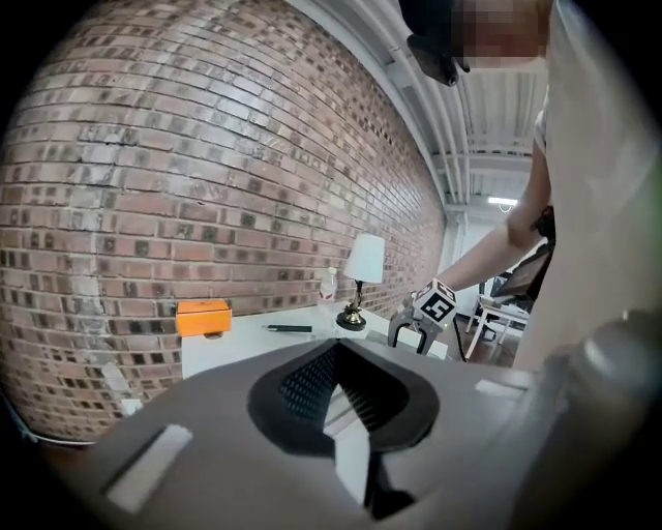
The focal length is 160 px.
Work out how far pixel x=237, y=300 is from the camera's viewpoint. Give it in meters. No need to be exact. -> 0.48 m.
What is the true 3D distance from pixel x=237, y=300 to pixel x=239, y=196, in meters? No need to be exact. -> 0.34 m.
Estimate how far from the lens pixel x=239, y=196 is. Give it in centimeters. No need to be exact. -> 42 cm.
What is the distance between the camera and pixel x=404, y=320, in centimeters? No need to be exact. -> 32 cm.
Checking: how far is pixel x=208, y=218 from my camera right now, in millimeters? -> 371 mm.
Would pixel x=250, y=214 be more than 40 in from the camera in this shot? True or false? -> False.
